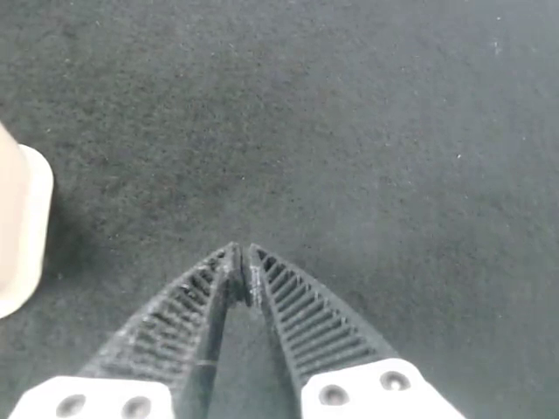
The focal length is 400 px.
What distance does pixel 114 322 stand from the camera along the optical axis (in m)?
0.157

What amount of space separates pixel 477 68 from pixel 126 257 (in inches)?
8.75

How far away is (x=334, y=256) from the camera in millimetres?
182

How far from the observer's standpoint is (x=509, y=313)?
188 mm

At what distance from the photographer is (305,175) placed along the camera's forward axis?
0.636 feet

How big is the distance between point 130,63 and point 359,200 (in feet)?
0.435

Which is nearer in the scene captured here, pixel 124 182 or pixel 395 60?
pixel 124 182

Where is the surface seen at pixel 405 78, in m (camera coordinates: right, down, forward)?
(0.074, -0.071, 0.225)

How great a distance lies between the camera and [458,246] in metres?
0.195

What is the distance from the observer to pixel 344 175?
0.197m

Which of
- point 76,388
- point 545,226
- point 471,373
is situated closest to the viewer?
point 76,388

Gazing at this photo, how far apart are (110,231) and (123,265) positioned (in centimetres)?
1.6

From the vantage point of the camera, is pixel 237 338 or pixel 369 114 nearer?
pixel 237 338

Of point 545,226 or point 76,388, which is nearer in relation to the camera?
point 76,388

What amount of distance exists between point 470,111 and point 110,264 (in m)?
0.204

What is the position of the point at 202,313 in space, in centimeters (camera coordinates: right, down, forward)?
(-1.8, 2.8, 10.0)

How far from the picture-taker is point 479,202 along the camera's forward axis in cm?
20.6

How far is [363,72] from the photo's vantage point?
8.74 inches

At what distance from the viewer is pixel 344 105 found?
21.2 centimetres

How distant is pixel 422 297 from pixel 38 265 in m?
0.163

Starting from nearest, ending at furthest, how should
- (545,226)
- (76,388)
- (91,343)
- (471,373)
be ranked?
1. (76,388)
2. (91,343)
3. (471,373)
4. (545,226)

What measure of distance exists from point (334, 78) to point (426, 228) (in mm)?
93

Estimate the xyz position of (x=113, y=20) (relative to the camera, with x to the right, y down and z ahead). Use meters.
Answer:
(-0.083, -0.095, 0.205)
